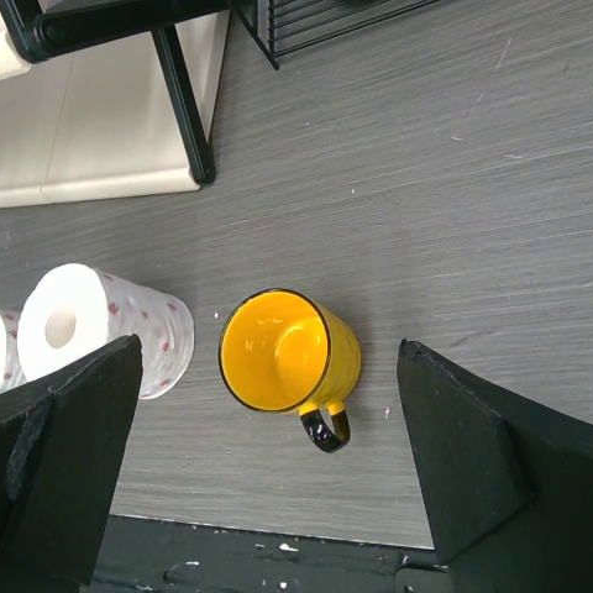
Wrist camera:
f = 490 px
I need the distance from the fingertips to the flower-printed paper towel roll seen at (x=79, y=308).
28.6 centimetres
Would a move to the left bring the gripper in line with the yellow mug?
No
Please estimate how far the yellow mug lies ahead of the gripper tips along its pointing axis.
14.4 centimetres
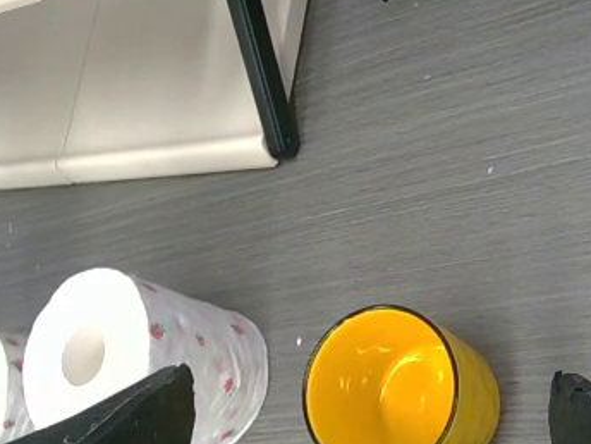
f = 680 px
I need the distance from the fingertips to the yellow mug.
26.6 centimetres
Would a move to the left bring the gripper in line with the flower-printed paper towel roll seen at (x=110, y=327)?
Yes
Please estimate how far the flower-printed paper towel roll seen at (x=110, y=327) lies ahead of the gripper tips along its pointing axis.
16.1 centimetres
